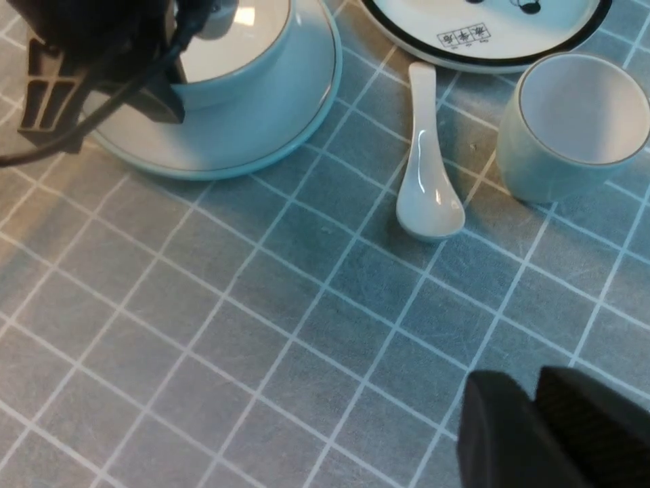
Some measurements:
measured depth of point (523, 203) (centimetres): 40.2
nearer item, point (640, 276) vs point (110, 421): point (110, 421)
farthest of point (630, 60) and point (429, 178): point (630, 60)
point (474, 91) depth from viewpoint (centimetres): 43.2
